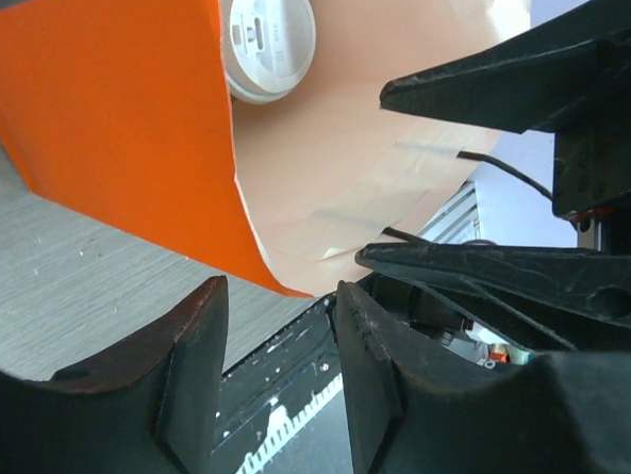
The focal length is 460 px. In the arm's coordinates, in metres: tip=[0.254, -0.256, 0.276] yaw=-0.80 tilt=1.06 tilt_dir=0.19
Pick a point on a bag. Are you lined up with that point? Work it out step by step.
Bag: pixel (180, 194)
Going straight down, the gripper lands at: (39, 243)
Offset right in the image ≈ -0.012 m (measured parallel to the ground, though from here the point appears right of the landing spot)
Offset up in the image ≈ 0.030 m
Image right, in the arm's axes = (cos(yaw), sin(yaw)) = (cos(-0.80), sin(-0.80)) = (0.697, -0.717)
Image up, in the arm's axes = (-sin(yaw), cos(yaw)) = (0.717, 0.697)
Move = offset right × image right + offset up × image up = -0.012 × (0.697, -0.717) + 0.030 × (0.717, 0.697) = (0.013, 0.030) m
Goal = tip + move = (0.254, -0.256) + (0.013, 0.030) = (0.267, -0.226) m
Distance to move = √(0.013² + 0.030²) = 0.033 m
Lined up (within 0.02 m)? 0.033 ≥ 0.02, so no
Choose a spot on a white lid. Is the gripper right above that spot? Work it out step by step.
White lid: pixel (267, 11)
Going straight down, the gripper lands at: (39, 243)
Offset right in the image ≈ 0.103 m
Offset up in the image ≈ 0.154 m
Image right, in the arm's axes = (cos(yaw), sin(yaw)) = (cos(-0.80), sin(-0.80)) = (0.697, -0.717)
Image up, in the arm's axes = (-sin(yaw), cos(yaw)) = (0.717, 0.697)
Move = offset right × image right + offset up × image up = 0.103 × (0.697, -0.717) + 0.154 × (0.717, 0.697) = (0.182, 0.033) m
Goal = tip + move = (0.254, -0.256) + (0.182, 0.033) = (0.436, -0.223) m
Distance to move = √(0.182² + 0.033²) = 0.185 m
Lined up (within 0.02 m)? 0.185 ≥ 0.02, so no
